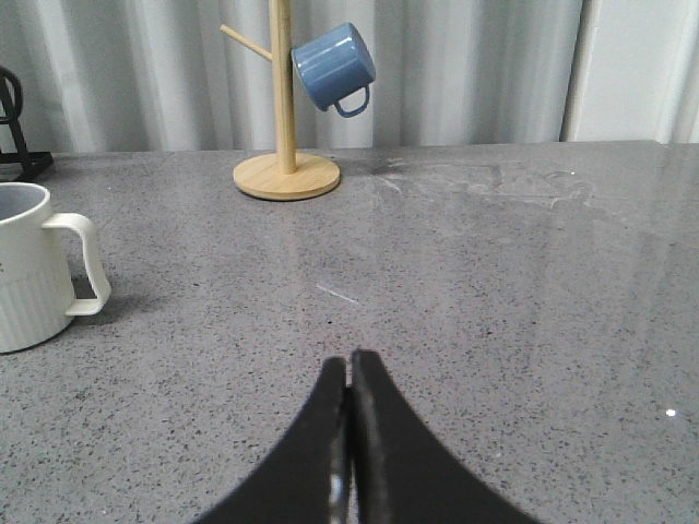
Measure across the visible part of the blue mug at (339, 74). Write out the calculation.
True size: about 7.6 cm
Edge pixels: (307, 91), (370, 59)
Size in the image = sqrt((370 - 307)^2 + (91 - 59)^2) = 71 px
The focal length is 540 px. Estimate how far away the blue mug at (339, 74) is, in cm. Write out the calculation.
Depth = focal length * true size / size in the image = 540 * 7.6 / 71 = 57.8 cm
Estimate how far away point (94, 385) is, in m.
0.340
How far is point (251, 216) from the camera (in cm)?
56.2
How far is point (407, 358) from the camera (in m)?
0.358
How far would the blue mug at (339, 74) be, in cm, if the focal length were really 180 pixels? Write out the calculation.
Depth = focal length * true size / size in the image = 180 * 7.6 / 71 = 19.3 cm
